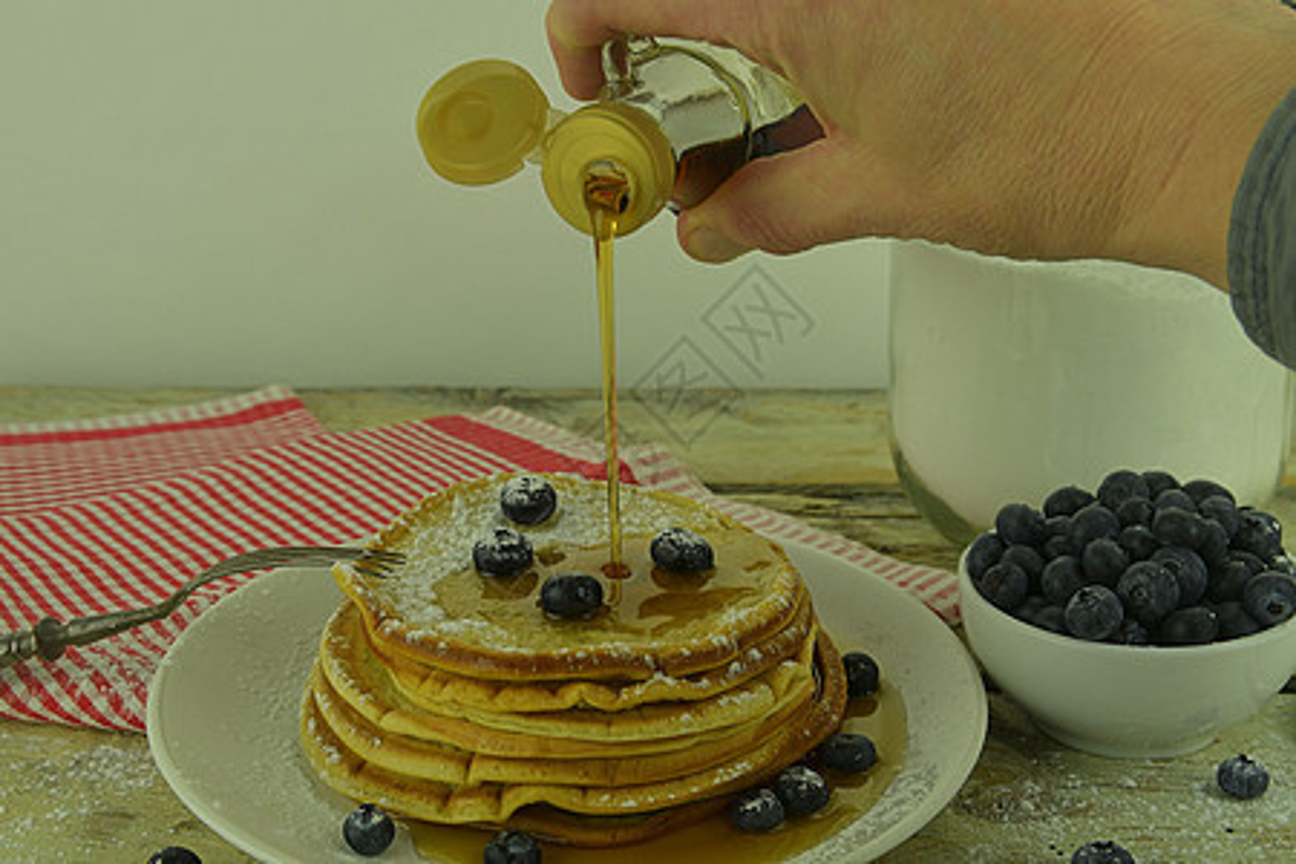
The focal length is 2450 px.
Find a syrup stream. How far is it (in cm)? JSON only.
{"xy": [603, 266], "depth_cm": 64.3}
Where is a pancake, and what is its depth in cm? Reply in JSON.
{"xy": [565, 689], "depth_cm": 61.2}
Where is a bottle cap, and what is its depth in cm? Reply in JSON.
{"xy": [614, 151], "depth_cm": 59.9}
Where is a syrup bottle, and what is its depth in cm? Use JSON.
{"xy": [620, 131], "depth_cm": 59.6}
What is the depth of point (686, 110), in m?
0.631
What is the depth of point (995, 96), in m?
0.578
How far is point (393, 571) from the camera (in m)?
0.674
